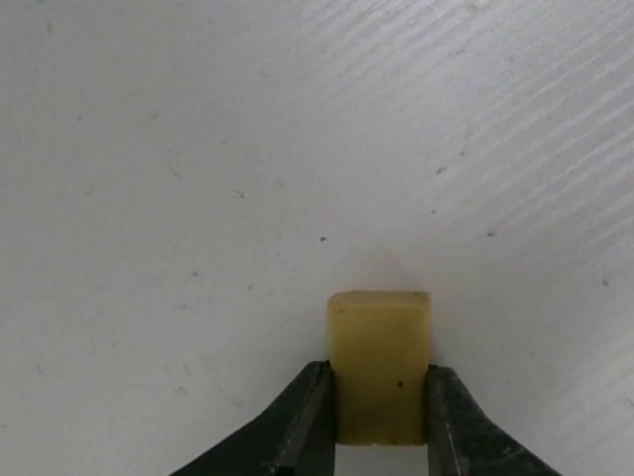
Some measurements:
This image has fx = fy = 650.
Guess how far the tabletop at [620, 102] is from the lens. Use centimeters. 13.4 cm
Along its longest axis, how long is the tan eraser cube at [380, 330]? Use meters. 0.034 m
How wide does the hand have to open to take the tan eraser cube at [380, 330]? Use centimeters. 2.0 cm
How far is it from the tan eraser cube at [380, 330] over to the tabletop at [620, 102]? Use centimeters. 6.9 cm
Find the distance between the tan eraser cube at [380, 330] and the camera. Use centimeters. 13.7 cm
